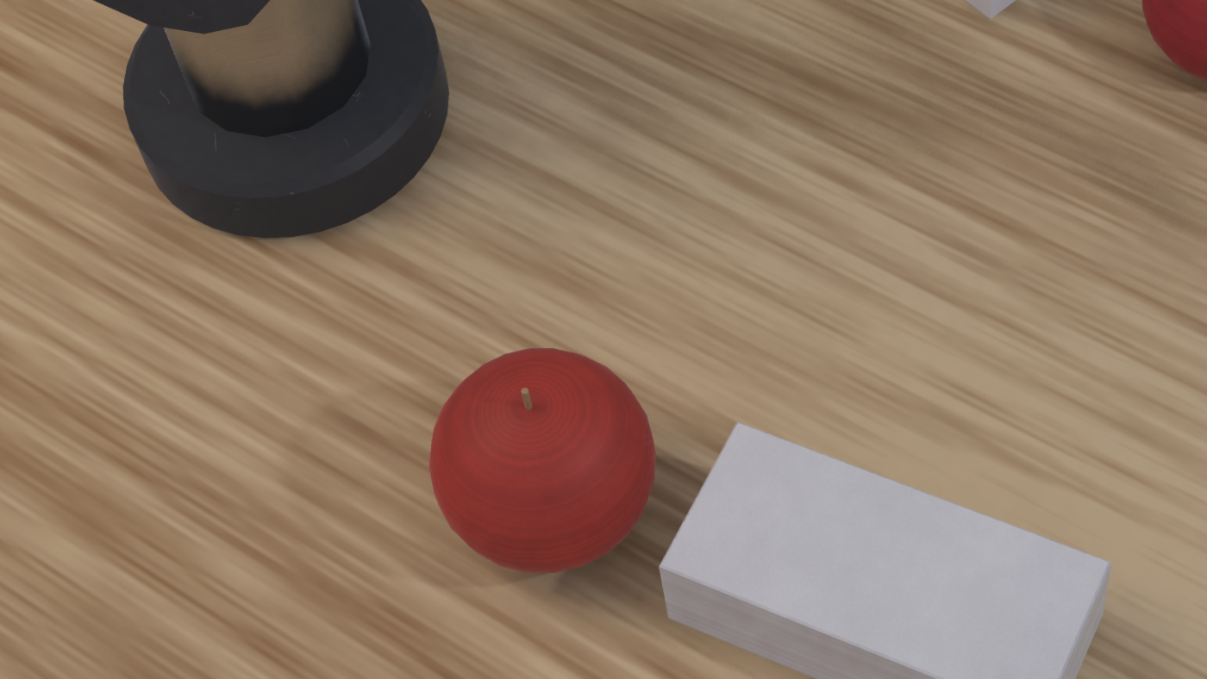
By my estimate, the box located at (872, 574) is 77.7 cm from the camera.
The distance between the lens and pixel (1196, 10) is 87.8 cm.
Between the box located at (872, 574) and pixel (498, 277), the distance is 21.2 cm.
The camera is separated from pixel (498, 277) by 90.9 cm.
Pixel (928, 653) is at a depth of 75.9 cm.
